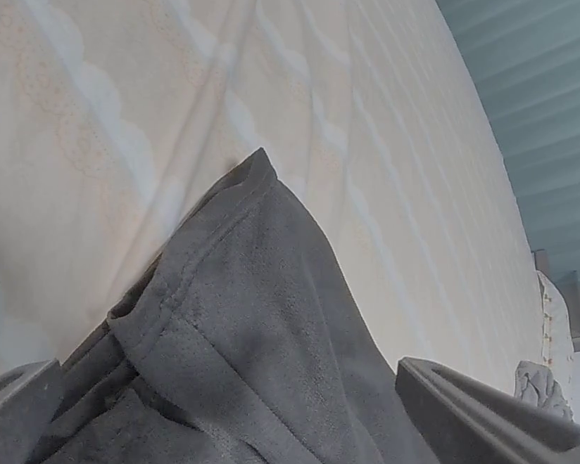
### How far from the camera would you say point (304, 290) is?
Around 17.8 cm

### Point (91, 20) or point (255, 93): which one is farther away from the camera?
Point (255, 93)

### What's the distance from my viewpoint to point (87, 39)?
Around 12.1 cm

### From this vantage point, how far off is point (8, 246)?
Around 9.2 cm

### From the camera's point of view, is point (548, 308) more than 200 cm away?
No

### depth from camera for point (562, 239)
Around 169.8 cm

